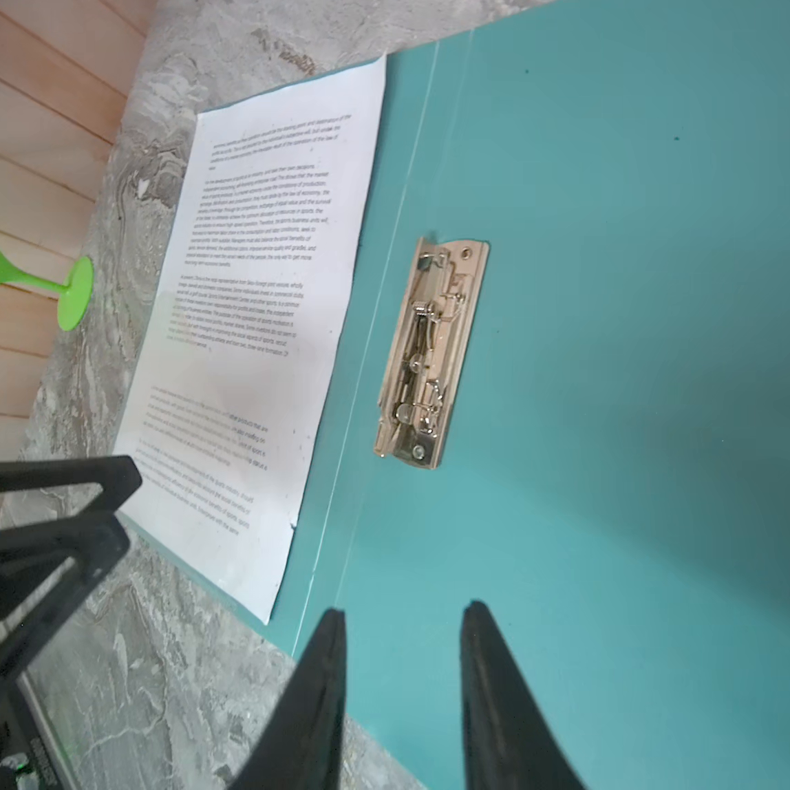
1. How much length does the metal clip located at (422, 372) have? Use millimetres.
98 mm.
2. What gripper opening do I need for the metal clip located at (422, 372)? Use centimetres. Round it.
3 cm.
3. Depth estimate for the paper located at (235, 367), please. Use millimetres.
298 mm.
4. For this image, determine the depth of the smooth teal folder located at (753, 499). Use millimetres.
139 mm.
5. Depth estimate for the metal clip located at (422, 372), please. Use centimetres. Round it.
21 cm.
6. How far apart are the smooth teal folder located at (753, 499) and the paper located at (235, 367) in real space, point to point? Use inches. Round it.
10 in.
